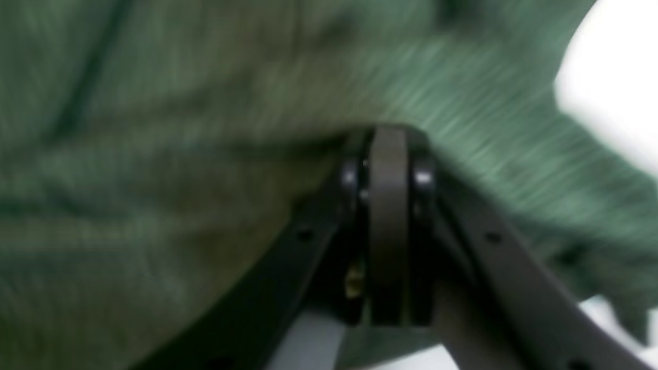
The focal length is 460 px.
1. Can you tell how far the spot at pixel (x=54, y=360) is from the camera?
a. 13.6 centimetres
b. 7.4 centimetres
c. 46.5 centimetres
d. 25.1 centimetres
a.
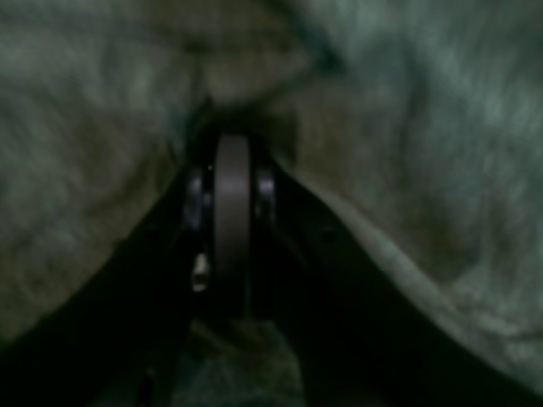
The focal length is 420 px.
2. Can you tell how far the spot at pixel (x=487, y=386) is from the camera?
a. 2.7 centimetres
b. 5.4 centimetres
b.
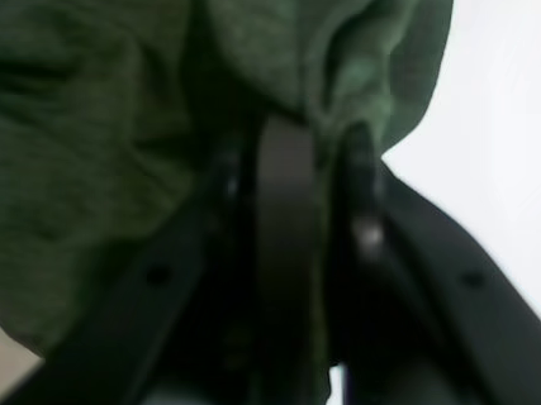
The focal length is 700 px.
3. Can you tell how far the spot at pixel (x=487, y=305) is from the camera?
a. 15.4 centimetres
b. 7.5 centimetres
b.
